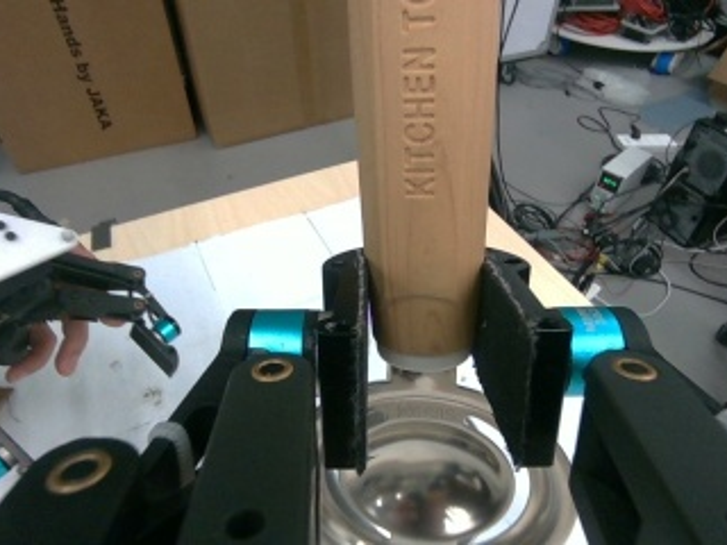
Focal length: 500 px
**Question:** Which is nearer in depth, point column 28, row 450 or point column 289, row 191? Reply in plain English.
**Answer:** Going with point column 28, row 450.

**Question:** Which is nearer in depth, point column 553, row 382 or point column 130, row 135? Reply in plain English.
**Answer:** Going with point column 553, row 382.

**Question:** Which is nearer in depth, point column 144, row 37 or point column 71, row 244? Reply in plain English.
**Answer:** Going with point column 71, row 244.

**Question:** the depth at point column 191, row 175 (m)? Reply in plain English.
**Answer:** Looks like 1.768 metres.

